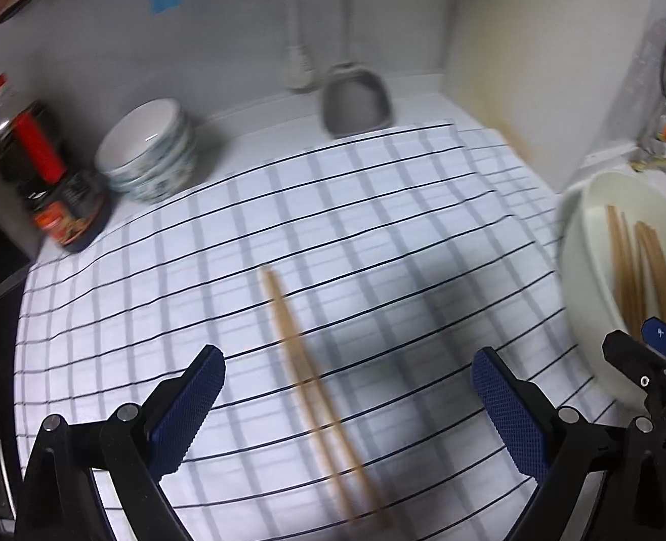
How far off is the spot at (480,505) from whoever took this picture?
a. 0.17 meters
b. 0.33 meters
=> a. 0.17 meters
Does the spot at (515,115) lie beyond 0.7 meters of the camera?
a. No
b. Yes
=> a. No
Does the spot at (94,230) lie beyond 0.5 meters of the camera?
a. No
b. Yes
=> a. No
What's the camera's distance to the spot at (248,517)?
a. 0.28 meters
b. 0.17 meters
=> b. 0.17 meters
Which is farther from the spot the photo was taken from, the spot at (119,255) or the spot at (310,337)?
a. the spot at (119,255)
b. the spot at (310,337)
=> a. the spot at (119,255)
